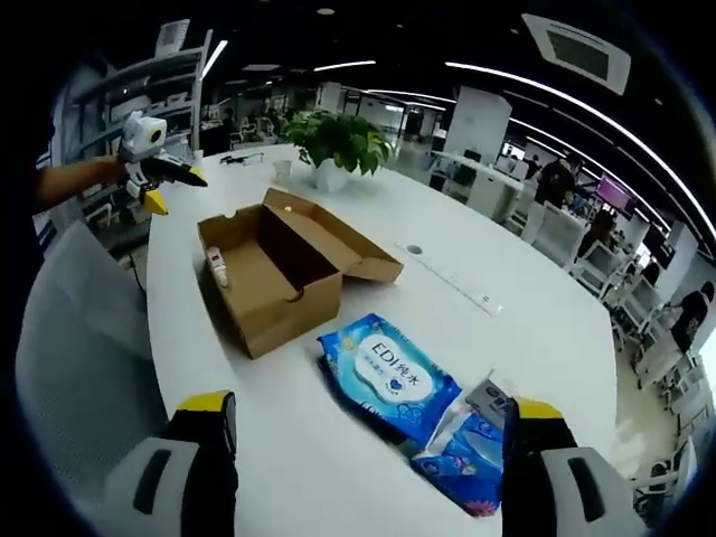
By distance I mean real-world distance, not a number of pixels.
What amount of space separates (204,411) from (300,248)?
334mm

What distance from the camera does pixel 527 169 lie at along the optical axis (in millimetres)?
3961

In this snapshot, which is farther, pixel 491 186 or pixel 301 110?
pixel 301 110

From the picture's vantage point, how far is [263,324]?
265 millimetres

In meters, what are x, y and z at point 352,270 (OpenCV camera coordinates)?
(-0.021, -0.024, 0.323)

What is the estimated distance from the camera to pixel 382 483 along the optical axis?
0.199 metres

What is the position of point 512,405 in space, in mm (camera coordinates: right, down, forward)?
(69, 57, 88)

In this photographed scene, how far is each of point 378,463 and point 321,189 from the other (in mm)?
829

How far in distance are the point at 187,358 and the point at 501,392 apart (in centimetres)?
43.4

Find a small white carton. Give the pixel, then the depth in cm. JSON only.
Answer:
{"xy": [492, 396], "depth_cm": 25.8}

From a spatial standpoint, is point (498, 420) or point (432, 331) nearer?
point (498, 420)

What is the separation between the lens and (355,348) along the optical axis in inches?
11.74

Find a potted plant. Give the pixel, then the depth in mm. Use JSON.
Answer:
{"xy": [336, 140], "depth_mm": 646}

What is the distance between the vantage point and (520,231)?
245.0 cm

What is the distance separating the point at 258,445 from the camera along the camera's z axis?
20.6 cm

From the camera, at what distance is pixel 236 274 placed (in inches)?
15.83

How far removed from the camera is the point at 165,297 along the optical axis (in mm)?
324

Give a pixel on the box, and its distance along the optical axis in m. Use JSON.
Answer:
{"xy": [269, 280], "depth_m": 0.407}

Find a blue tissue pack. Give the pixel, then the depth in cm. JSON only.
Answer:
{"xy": [464, 454], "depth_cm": 19.0}

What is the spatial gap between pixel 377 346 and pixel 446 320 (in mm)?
171
